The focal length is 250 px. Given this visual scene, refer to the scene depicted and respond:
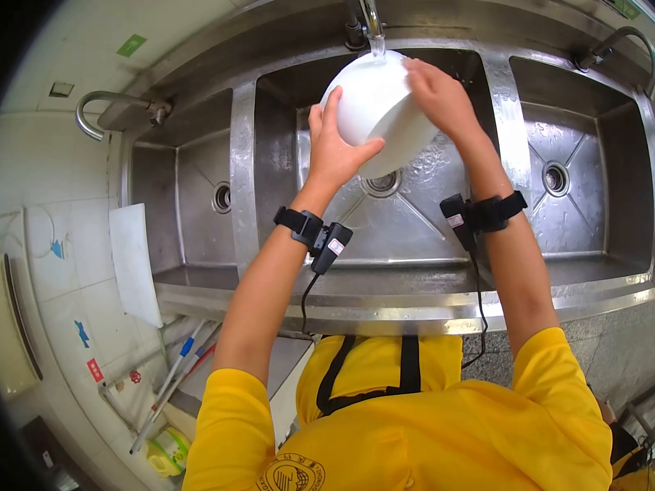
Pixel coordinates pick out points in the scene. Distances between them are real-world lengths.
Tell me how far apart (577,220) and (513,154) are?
0.447m

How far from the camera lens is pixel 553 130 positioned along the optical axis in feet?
1.509

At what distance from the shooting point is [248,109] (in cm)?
48.8

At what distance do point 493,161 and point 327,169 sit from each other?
0.192 m

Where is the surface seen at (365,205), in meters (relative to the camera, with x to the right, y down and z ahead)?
(0.103, -0.110, 0.682)

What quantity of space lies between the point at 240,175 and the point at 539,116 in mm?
840

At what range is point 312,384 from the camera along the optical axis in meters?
0.450

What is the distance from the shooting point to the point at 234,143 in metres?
0.505

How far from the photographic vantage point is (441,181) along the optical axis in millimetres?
614

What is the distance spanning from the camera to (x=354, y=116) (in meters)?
0.283

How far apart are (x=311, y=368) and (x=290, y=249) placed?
34.0 cm

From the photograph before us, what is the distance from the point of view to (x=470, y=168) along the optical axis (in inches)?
9.19

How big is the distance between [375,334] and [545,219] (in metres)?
0.585

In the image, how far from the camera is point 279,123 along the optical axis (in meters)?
0.616

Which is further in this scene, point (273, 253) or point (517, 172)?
point (517, 172)

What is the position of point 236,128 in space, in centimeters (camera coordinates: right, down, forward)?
(-21.3, -26.2, 49.9)

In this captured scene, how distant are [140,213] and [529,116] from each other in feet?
3.852

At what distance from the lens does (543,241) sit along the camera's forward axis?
528 mm

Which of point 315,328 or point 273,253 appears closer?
point 273,253

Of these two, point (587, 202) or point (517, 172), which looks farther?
point (587, 202)

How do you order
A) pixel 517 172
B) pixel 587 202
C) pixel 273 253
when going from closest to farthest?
pixel 273 253 < pixel 517 172 < pixel 587 202

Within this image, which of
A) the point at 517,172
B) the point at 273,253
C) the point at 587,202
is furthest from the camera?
the point at 587,202

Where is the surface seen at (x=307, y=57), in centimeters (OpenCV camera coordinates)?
(-5.7, -41.2, 44.0)
